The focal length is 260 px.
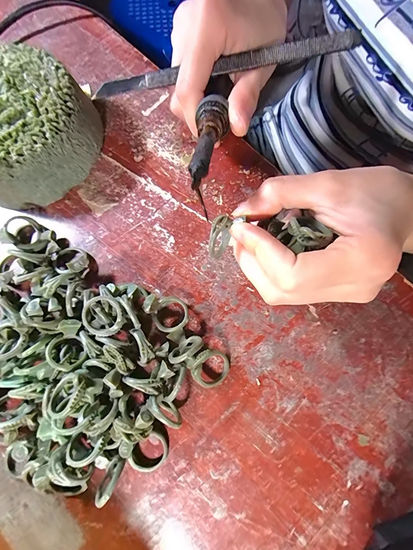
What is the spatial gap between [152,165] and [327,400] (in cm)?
20.7

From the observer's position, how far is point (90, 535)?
150mm

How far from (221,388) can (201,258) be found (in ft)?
0.286

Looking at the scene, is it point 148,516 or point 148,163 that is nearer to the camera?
point 148,516

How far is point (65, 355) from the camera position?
6.25 inches

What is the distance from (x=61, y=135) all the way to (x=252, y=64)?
13.0cm

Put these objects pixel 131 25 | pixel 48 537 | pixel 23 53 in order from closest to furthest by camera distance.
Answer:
pixel 48 537 → pixel 23 53 → pixel 131 25

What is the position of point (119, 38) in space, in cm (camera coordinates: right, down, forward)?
(-7.8, -21.4, 23.6)

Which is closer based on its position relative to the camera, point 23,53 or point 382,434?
point 382,434

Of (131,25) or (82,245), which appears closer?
(82,245)

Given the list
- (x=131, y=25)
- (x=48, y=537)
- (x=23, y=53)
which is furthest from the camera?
(x=131, y=25)

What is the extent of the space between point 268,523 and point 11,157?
0.267 m

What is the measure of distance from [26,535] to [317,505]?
6.65 inches

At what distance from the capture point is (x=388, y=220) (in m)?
0.120

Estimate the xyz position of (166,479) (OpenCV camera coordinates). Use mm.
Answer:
(-24, 122, 156)

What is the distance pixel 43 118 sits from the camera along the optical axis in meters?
0.166

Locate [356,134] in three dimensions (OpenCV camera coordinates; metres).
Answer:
(0.157, -0.148, 0.275)

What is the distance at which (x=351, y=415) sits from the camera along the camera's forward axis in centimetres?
16.0

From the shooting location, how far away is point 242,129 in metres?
0.153

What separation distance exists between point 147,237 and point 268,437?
0.504ft

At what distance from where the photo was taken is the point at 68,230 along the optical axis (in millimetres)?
195

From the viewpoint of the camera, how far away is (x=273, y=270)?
4.83 inches

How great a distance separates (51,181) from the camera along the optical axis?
0.185 meters
